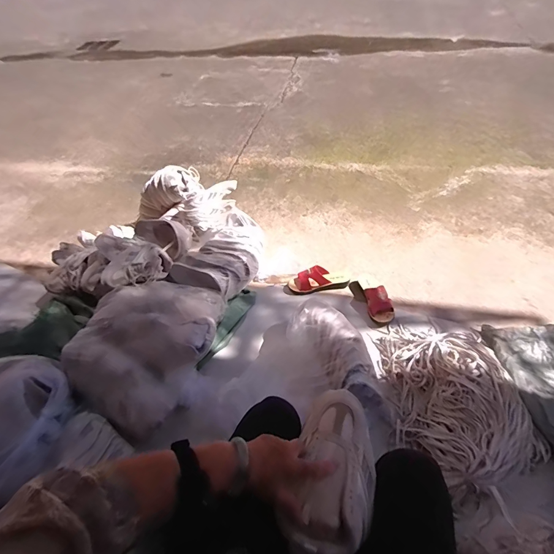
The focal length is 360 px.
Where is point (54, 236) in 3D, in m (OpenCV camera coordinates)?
(-1.063, -0.195, 1.717)

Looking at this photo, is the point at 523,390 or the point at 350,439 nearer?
the point at 350,439

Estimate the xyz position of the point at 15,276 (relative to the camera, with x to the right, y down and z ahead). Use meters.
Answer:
(-1.100, -0.004, 1.509)

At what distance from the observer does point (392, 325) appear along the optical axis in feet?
4.063

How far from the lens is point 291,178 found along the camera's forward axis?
2017 millimetres

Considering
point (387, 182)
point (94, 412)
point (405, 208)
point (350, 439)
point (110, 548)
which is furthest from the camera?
point (387, 182)

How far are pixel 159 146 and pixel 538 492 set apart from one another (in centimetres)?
246.6

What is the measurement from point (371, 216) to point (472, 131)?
4.318ft

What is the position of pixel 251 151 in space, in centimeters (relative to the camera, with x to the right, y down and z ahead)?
(-16.4, -81.0, 230.7)

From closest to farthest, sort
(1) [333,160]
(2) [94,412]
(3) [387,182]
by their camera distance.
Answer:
(2) [94,412], (3) [387,182], (1) [333,160]

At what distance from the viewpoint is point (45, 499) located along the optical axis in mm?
313

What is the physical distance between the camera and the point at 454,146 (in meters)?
2.259

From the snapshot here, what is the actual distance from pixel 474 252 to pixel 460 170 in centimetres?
74.8

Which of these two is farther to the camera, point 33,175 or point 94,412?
point 33,175

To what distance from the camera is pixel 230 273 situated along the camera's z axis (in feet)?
4.133

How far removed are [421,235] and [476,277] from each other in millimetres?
314

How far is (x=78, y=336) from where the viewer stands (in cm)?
100.0

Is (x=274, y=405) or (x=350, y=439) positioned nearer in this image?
(x=350, y=439)

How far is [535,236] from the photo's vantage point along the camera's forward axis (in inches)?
63.27

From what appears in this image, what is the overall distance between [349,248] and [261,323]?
1.838ft

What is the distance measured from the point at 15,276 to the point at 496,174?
96.26 inches

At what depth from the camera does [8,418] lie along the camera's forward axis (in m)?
0.837

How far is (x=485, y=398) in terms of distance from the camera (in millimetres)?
960
